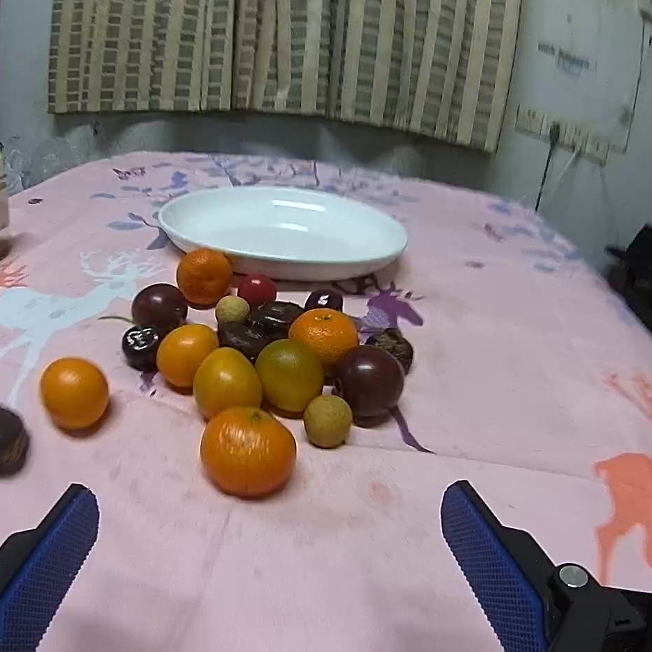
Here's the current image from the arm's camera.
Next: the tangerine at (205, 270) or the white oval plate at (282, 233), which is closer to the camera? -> tangerine
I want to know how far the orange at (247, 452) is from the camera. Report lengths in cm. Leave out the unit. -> 18.1
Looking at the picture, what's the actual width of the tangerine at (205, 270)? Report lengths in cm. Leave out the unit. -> 4.1
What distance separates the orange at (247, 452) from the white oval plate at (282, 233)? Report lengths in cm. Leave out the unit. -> 33.9
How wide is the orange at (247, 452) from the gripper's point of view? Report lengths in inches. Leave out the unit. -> 1.7
